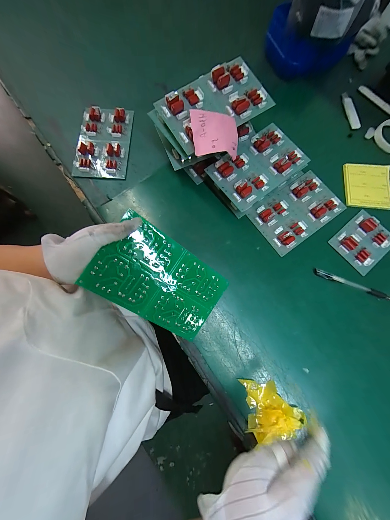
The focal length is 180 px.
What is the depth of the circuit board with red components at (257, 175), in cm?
37.0
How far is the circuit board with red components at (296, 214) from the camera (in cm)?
39.1
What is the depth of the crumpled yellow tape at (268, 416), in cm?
30.7
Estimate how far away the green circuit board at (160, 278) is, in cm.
26.9
